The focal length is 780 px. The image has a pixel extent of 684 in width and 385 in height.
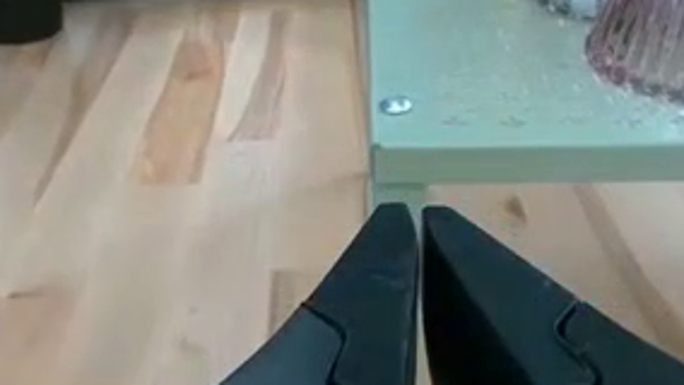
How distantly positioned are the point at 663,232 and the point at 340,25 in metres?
0.343

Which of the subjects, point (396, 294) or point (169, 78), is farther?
point (169, 78)

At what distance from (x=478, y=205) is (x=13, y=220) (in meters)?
0.247

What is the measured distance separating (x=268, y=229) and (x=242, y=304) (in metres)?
0.058

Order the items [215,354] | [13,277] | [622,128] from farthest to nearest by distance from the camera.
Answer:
1. [13,277]
2. [215,354]
3. [622,128]

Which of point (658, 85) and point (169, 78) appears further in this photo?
point (169, 78)

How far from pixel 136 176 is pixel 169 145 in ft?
0.124

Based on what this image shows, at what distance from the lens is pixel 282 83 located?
55.8 centimetres

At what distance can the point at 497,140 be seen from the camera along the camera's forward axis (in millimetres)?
209

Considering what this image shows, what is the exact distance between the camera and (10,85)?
22.39 inches

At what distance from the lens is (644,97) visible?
22.7 centimetres

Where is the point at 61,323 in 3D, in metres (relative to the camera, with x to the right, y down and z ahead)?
(-0.123, 0.057, 0.354)

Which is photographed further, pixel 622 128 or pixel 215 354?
pixel 215 354

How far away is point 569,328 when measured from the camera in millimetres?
71

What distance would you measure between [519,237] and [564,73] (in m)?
0.167

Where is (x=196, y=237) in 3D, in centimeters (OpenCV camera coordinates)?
(-7.4, 2.2, 40.7)

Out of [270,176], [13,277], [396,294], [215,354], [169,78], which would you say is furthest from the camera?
[169,78]

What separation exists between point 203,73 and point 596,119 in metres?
0.405

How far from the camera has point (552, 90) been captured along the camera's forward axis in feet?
0.763

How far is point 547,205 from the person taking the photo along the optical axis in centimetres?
42.3

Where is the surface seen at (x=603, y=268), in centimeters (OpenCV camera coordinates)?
(12.4, 3.5, 37.6)

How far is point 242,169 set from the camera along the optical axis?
0.462 metres

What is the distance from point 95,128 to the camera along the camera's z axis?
0.507 m
